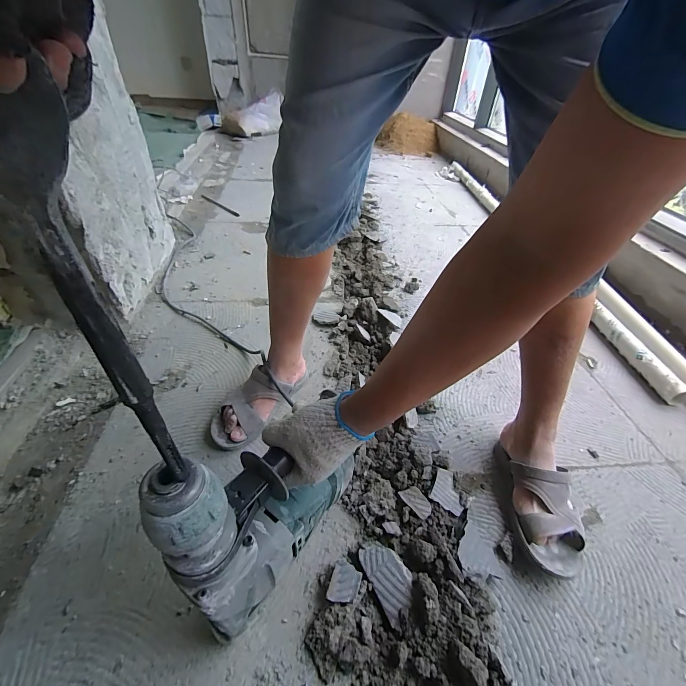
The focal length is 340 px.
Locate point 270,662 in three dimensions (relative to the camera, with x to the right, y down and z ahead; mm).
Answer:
(-93, 411, 436)

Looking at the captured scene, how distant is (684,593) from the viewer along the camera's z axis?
1.671 feet

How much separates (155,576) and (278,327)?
438mm

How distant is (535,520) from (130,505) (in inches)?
26.38

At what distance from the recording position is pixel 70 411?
2.303 ft

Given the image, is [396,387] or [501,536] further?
[501,536]

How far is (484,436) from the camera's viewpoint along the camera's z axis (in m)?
0.715

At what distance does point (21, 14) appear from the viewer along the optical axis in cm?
16.7

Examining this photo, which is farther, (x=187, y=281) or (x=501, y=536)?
(x=187, y=281)

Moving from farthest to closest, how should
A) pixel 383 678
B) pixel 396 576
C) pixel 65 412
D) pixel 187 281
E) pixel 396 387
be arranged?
1. pixel 187 281
2. pixel 65 412
3. pixel 396 576
4. pixel 383 678
5. pixel 396 387

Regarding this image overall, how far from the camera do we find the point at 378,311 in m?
0.983

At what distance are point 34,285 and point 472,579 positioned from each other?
3.459 feet

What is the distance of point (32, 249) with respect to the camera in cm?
73.5

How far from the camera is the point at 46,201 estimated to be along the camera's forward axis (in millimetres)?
181

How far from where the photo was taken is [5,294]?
2.594 feet

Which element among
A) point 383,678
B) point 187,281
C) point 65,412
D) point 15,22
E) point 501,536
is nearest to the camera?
point 15,22

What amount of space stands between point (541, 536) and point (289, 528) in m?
0.417

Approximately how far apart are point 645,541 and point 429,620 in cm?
40.6

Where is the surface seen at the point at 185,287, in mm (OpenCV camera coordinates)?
(-501, -178, 1071)

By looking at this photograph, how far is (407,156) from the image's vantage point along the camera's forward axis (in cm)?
247.0

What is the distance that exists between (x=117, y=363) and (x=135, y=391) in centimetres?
1.9

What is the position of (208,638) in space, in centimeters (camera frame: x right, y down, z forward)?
(-18.0, 39.5, 45.3)

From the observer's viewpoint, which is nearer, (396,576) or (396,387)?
(396,387)
